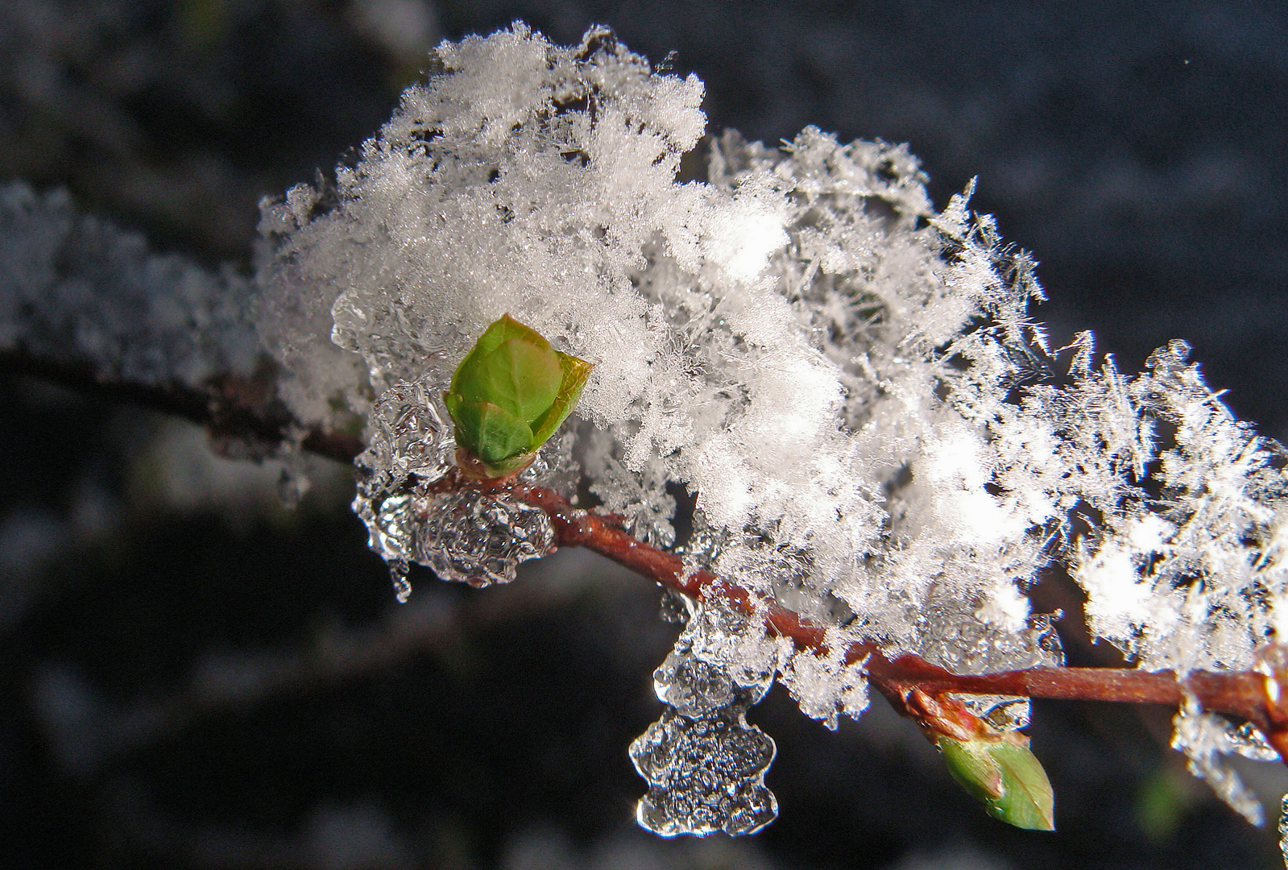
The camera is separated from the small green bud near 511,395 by 0.05 meters.
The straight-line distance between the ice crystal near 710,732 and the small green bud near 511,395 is 0.03 meters.
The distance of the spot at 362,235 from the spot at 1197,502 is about 0.05 meters.
